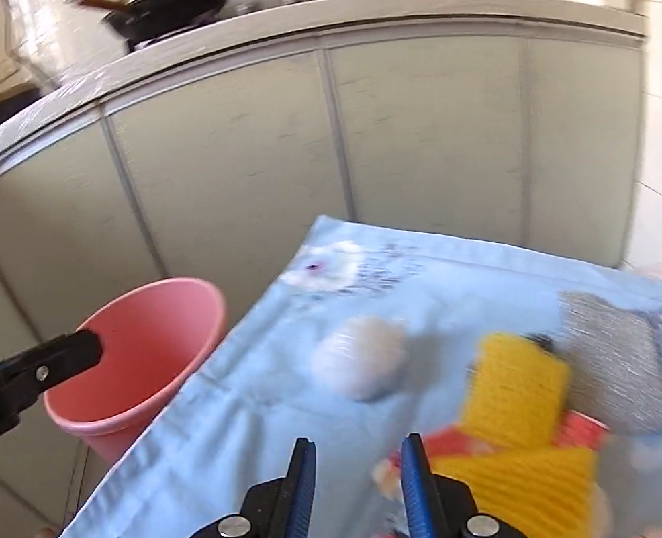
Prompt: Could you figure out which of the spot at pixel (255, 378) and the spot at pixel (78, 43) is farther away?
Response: The spot at pixel (78, 43)

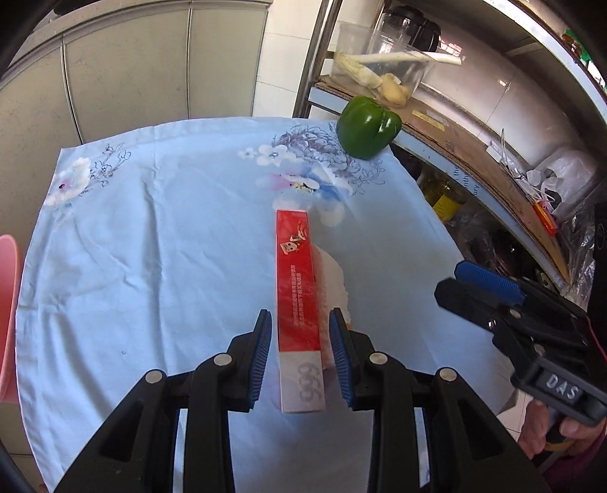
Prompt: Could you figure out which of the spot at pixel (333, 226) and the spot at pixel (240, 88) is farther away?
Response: The spot at pixel (240, 88)

